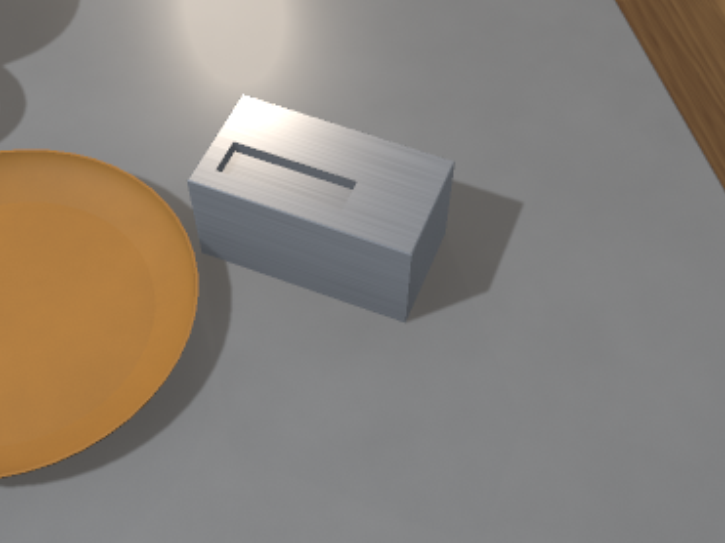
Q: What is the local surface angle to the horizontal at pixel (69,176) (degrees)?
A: 33°
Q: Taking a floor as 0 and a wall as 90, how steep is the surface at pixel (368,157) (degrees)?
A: 0°
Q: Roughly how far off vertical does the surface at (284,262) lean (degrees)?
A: 0°
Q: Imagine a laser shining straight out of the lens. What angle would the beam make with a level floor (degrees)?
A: 55°
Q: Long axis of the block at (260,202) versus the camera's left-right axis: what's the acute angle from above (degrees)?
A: 22°
